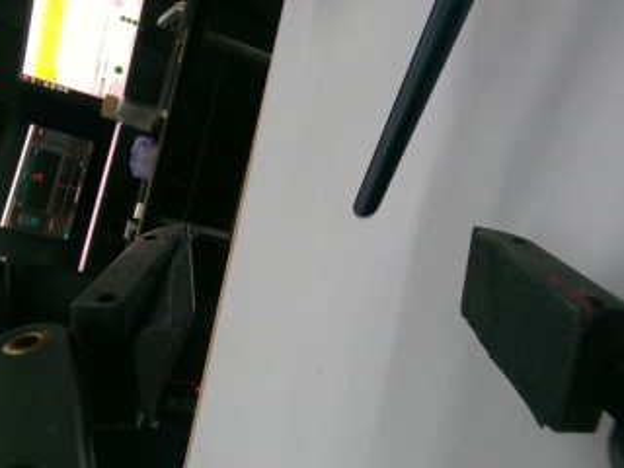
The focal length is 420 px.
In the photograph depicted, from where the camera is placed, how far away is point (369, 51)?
0.788 feet

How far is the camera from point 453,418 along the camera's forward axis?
5.22 inches

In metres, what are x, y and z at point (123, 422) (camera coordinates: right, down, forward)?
(-0.034, 0.034, 0.074)

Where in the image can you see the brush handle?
(406, 108)

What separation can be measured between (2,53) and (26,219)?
756 mm

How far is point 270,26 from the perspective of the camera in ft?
5.694

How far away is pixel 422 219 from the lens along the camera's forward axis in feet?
0.550

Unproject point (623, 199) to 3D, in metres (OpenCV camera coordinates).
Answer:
(0.073, -0.008, 0.103)

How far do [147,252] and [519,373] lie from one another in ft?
0.258

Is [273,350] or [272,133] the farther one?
[272,133]

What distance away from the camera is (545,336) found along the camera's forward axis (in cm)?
7.4

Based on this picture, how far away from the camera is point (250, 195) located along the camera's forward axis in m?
0.404

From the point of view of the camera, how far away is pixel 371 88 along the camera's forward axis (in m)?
0.229

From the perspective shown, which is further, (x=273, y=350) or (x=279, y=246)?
(x=279, y=246)

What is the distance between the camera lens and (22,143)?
54.86 inches

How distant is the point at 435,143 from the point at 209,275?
167.7 centimetres

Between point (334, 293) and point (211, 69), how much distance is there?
5.443ft

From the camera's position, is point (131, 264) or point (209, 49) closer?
point (131, 264)
